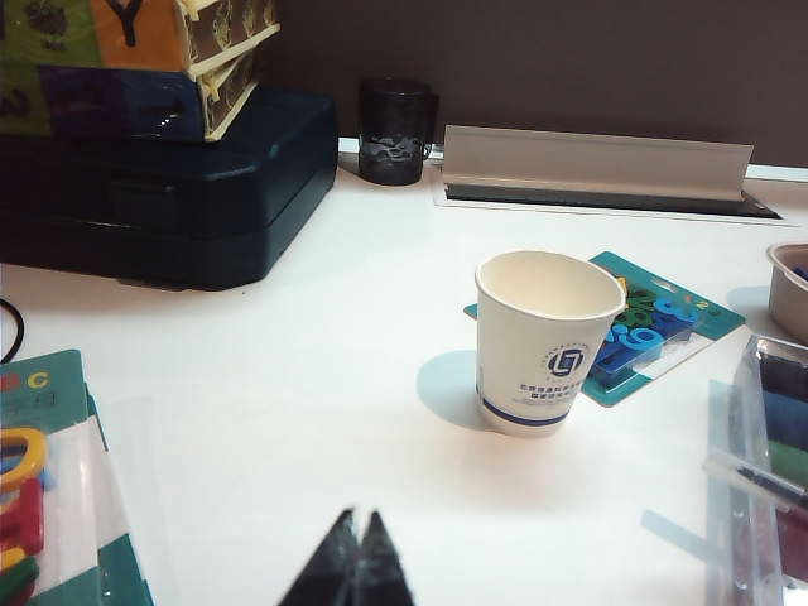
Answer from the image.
Is the dark blue case near column 164, row 191 leftwards compared to the claw? (yes/no)

yes

What's the spacing between the jaw tips and the teal letter-puzzle card near column 657, row 330? I need it in mm. Roughly is fine.

about 355 millimeters

Still short of the dark blue case near column 164, row 191 after the jaws advance 440 millimeters straight ahead? (yes/no)

no

